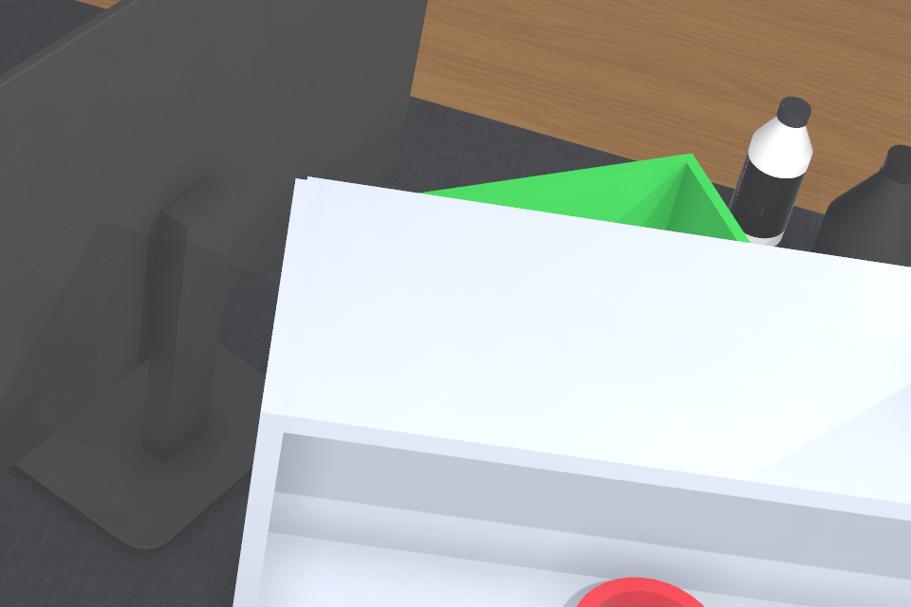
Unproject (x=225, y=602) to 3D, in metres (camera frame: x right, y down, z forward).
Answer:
(-0.182, 0.236, 1.701)

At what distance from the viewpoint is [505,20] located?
3.558 metres

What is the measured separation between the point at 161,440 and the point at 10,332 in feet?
0.917

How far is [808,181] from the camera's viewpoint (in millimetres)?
3388

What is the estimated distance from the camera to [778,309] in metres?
1.141

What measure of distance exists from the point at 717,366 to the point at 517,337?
0.104 m

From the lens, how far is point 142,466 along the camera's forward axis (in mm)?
1772

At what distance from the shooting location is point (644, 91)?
11.428ft

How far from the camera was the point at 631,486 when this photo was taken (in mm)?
1314

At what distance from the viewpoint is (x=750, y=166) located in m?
2.046

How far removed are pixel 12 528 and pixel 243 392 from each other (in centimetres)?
23.8

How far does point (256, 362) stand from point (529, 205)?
0.287 metres

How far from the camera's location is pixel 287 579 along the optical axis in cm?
133.8

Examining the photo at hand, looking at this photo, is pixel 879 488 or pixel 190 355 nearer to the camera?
pixel 879 488

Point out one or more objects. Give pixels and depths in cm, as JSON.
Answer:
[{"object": "bottle", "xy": [772, 174], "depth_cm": 203.1}]

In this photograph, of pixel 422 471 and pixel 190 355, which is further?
pixel 190 355

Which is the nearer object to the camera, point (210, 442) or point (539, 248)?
point (539, 248)

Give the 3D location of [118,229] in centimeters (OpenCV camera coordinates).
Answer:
(-24.4, -5.4, 155.8)
